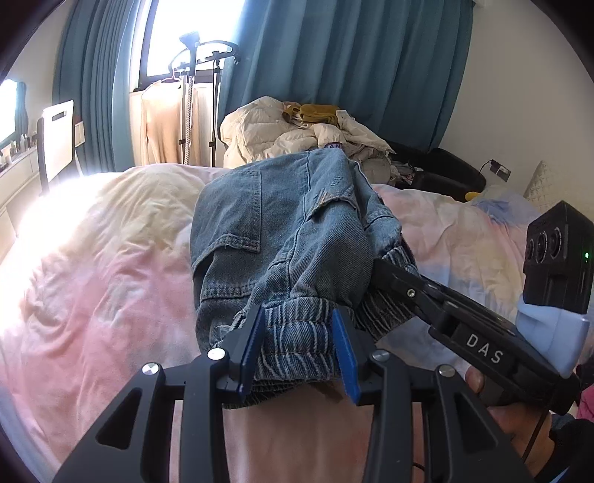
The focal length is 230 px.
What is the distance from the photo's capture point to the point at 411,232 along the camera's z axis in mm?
482

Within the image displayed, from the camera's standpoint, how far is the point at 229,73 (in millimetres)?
961

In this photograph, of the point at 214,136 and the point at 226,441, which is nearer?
the point at 226,441

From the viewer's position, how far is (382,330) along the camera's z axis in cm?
15.3

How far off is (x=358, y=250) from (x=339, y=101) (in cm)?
148.9

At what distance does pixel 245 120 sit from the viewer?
900 mm

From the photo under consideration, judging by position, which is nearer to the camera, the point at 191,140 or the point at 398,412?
the point at 398,412

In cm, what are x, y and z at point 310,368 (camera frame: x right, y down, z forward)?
(0.7, 6.1, 11.1)

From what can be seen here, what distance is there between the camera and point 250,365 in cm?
7.9

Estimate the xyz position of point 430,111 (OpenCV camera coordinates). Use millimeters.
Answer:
(1062, -1130, 1313)

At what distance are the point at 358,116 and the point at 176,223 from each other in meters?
1.49

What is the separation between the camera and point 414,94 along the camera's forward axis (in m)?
1.21

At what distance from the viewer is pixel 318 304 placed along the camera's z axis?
124 millimetres

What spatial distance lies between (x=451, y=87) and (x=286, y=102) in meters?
1.39

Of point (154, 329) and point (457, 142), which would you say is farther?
point (457, 142)

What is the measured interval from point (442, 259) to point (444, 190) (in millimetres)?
788

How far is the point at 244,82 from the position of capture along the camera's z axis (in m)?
1.04

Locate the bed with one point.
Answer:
(93, 260)
